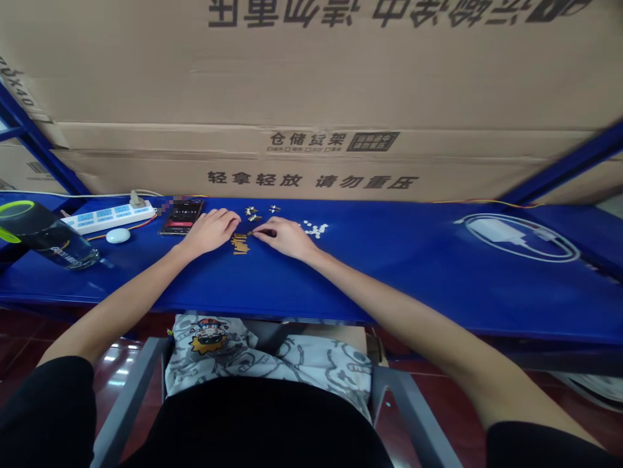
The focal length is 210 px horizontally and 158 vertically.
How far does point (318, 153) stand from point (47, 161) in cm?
62.5

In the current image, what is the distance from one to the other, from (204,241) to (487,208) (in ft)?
2.408

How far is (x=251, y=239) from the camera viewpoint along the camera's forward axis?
431 millimetres

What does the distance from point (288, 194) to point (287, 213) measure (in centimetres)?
7.3

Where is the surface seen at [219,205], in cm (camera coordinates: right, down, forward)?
(-23.1, -10.3, 50.4)

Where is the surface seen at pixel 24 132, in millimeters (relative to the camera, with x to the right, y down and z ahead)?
(-560, -283, 241)

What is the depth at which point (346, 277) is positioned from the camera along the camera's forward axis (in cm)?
35.9

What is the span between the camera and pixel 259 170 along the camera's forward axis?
47.4cm

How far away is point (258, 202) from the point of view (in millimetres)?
554

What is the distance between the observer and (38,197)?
331mm

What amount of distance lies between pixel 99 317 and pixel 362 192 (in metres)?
0.642

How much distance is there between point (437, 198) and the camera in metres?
0.677

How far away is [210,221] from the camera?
1.184ft

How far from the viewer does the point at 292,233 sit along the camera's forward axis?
1.296 ft

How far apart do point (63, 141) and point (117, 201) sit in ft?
0.712

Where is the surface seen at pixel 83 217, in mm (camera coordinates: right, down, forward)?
(-511, -53, 328)

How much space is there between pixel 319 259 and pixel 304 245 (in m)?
0.040

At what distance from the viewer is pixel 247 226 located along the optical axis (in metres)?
0.459
